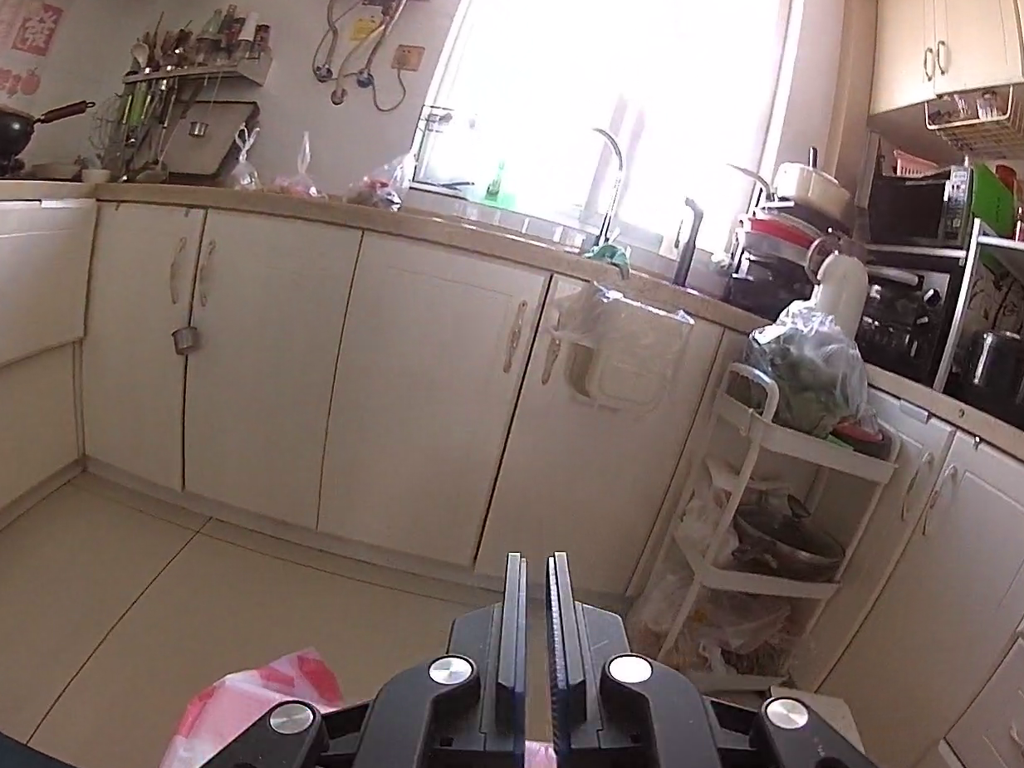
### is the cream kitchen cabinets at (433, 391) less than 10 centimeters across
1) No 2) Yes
1

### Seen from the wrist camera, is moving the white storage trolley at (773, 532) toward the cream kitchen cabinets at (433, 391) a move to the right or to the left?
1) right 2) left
2

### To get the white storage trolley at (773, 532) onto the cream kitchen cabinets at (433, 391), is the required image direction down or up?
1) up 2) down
1

